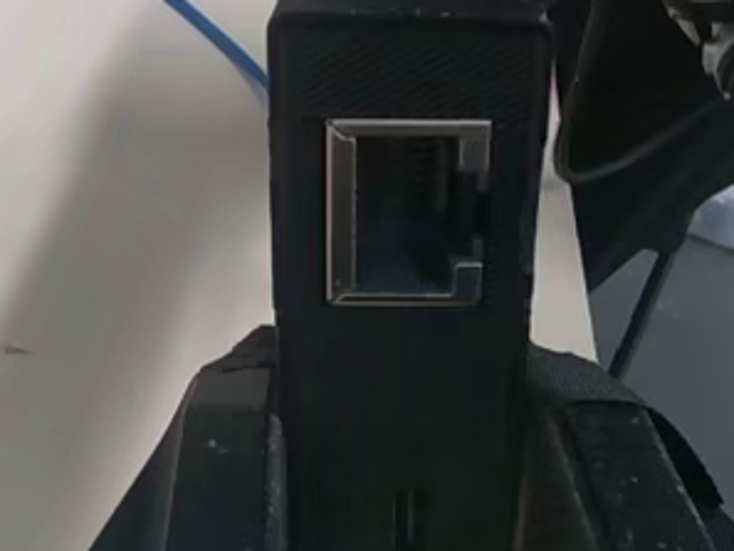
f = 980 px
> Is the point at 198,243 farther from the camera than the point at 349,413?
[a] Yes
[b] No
a
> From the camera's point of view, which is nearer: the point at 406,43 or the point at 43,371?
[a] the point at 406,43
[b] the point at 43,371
a
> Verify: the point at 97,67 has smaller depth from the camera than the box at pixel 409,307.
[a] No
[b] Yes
a
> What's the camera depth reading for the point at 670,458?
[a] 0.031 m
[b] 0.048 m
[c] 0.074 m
c
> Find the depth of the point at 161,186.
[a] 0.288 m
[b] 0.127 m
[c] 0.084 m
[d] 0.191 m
a
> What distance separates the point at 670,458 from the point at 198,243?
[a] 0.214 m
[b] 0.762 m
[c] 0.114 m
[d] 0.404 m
a
